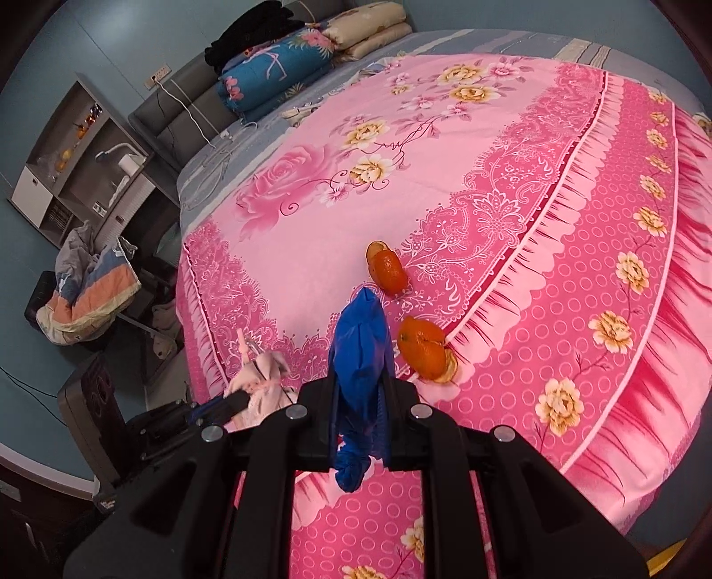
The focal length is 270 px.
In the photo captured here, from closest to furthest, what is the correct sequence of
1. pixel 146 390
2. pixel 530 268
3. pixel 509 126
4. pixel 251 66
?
pixel 530 268 → pixel 509 126 → pixel 251 66 → pixel 146 390

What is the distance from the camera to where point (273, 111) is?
1144 mm

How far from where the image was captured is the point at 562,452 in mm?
154

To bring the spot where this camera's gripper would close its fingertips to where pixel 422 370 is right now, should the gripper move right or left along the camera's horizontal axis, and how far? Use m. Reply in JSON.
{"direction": "right", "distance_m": 0.058}

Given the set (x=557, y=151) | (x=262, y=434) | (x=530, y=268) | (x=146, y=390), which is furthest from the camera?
(x=146, y=390)

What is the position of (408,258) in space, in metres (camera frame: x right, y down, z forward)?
(0.063, -0.038, 0.336)

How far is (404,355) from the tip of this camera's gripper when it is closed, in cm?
13.2

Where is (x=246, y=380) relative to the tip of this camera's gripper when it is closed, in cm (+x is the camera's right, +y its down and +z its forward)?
(-9.2, 3.8, 7.3)

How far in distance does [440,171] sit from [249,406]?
401 millimetres

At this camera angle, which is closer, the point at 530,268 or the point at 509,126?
the point at 530,268

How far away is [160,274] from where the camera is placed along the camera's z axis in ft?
4.693

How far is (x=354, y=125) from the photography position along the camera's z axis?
0.586 meters

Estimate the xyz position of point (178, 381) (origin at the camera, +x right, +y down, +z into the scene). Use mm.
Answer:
(-923, 475, 1126)

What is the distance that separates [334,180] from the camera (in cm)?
50.4

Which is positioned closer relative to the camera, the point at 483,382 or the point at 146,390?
the point at 483,382

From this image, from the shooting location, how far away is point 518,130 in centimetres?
34.0

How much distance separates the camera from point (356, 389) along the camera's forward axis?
96 millimetres

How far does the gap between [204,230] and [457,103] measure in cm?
72.6

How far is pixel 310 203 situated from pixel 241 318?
24.6 cm

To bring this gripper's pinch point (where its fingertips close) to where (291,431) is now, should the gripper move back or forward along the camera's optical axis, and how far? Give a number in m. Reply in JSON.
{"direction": "back", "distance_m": 0.058}

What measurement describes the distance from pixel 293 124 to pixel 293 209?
502mm

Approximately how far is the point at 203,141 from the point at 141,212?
601 millimetres

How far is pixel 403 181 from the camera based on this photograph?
0.414 m

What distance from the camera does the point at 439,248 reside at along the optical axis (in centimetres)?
32.3

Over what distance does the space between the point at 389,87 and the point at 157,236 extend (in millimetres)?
1566

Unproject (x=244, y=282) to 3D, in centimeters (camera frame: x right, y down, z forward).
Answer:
(-20.4, -1.2, 46.2)

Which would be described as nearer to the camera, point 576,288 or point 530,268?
point 576,288
